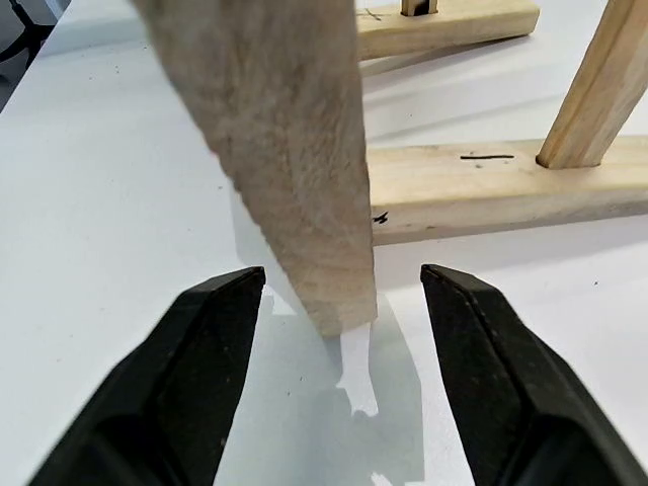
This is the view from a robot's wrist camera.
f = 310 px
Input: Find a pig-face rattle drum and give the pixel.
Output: I can't tell, because I don't see any pig-face rattle drum.
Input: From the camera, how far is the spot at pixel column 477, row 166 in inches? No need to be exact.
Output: I'd say 6 inches.
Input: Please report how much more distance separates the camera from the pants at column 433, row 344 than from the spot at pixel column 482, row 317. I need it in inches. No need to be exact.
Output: I'd need a view that shows the pants, and this one doesn't.
